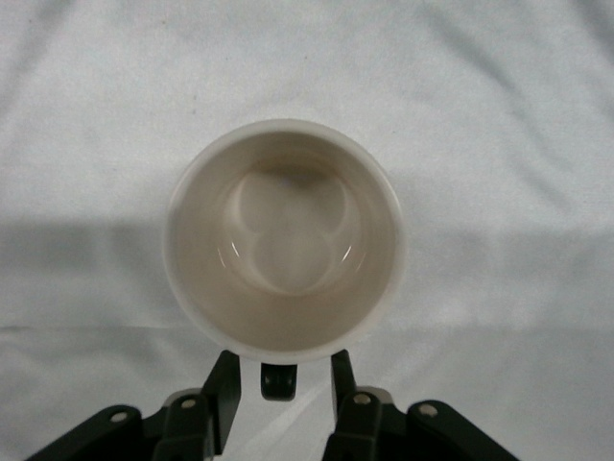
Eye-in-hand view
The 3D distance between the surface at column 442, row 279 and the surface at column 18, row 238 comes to 268 millimeters.
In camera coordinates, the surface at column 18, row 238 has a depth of 232 millimeters.
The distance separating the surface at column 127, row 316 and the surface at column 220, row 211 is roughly 96 millimeters.
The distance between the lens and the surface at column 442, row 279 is 232 millimeters.
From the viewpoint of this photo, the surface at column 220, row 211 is 209 millimeters away.
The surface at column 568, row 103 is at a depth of 222 millimeters.
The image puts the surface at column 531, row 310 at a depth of 234 millimeters.
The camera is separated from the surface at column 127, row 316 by 235 millimeters.
